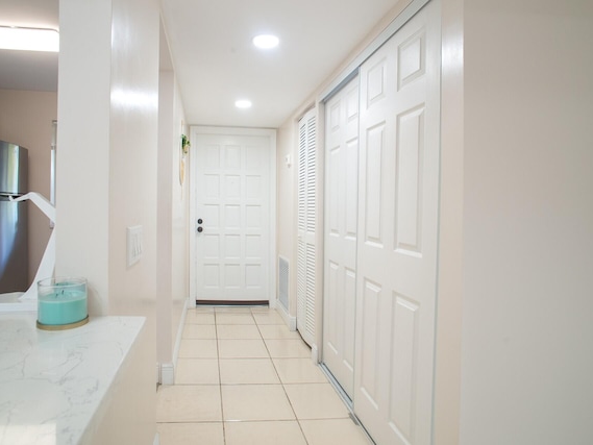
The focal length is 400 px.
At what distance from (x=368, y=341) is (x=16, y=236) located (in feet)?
5.91

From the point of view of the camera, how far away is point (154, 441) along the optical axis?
1.91m

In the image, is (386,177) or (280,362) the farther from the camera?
(280,362)

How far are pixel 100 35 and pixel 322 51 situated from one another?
1749mm

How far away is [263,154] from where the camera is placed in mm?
5197

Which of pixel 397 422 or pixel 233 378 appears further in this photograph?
pixel 233 378

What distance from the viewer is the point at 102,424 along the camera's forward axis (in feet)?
3.16

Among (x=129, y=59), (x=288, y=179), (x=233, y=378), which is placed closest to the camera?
(x=129, y=59)

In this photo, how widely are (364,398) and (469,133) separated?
5.26 ft

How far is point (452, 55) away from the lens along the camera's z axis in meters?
1.42

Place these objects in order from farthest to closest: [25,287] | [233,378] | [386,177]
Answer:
[233,378]
[386,177]
[25,287]

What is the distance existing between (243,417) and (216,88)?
2.53 metres

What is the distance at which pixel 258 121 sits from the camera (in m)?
4.74

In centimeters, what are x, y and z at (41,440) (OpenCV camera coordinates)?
(-32, 27, 50)

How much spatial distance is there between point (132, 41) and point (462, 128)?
115 cm

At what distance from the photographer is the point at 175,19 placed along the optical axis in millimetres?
2157

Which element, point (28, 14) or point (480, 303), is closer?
point (480, 303)

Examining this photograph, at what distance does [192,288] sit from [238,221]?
3.33 ft

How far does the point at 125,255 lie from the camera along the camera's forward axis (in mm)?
1312

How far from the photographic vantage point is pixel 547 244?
1.39 meters

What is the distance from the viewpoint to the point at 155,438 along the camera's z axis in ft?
6.37

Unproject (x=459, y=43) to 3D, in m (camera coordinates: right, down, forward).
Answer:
(0.56, -0.62, 1.38)

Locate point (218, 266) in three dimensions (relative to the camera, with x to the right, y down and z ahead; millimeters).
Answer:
(-1004, 562, 5172)
